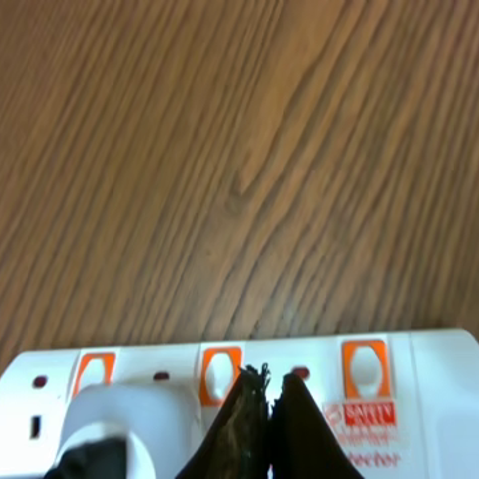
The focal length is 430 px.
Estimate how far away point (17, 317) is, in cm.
22.0
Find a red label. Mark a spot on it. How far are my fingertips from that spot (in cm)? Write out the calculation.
Where the fingertips would meet: pixel (278, 396), depth ≈ 9.5 cm
Red label: pixel (365, 413), depth ≈ 14.9 cm
Forward = object depth − fingertip depth = 14.9 − 9.5 = 5.4 cm
Right of the fingertips ≈ 3.0 cm
Down from the fingertips ≈ 2.6 cm
Straight-line distance = √(forward² + right² + down²) = √(5.4² + 3.0² + 2.6²) = 6.7 cm
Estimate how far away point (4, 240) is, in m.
0.234
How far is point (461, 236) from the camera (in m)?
0.183
